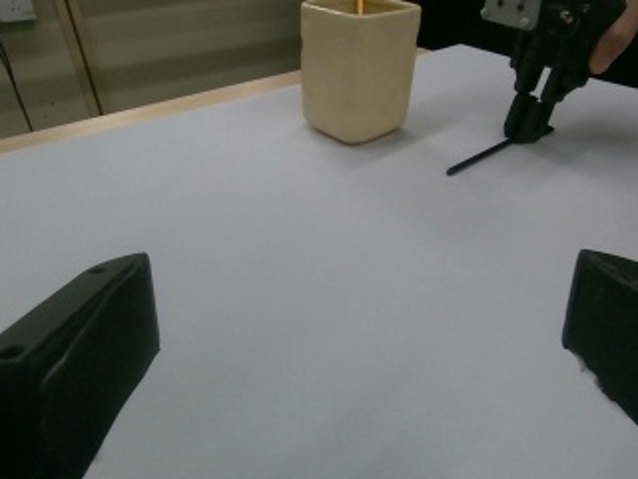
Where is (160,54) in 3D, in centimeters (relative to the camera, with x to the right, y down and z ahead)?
(-53.8, -62.6, 145.9)

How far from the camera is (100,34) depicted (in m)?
1.320

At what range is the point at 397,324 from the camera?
9.11 inches

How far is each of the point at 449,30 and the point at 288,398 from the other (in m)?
1.253

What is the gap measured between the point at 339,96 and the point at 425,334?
0.228 metres

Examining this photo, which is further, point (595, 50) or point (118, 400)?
point (595, 50)

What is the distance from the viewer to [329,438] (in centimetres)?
18.1

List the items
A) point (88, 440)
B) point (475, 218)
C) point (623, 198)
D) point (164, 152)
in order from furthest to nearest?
point (164, 152) → point (623, 198) → point (475, 218) → point (88, 440)

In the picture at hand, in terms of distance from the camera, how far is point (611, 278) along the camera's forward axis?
0.077 metres

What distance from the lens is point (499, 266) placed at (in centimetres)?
27.0

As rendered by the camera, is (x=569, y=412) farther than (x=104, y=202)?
No

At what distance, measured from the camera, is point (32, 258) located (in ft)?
0.881

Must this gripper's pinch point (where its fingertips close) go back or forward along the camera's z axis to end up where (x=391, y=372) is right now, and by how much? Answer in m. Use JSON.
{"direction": "forward", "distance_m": 0.094}

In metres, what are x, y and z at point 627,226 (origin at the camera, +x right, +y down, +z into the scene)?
(0.218, -0.009, 0.305)

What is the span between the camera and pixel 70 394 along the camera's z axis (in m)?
0.063

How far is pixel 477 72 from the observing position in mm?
575

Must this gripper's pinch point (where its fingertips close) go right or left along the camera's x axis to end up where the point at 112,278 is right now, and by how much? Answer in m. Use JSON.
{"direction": "left", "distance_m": 0.046}

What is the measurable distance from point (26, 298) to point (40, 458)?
223mm

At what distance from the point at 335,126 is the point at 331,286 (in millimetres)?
189

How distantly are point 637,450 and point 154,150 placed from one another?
386mm

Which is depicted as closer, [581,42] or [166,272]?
[166,272]

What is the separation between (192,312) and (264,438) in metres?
0.084

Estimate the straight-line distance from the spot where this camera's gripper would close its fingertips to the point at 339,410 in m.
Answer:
0.103

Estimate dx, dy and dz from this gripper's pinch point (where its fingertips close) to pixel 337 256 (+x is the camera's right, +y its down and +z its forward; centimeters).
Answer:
(0.3, 0.3, 16.1)

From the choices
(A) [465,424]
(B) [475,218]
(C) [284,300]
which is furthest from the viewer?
(B) [475,218]

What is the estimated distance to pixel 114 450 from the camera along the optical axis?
175mm

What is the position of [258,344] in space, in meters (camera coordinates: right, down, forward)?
(-0.031, 0.053, 0.219)
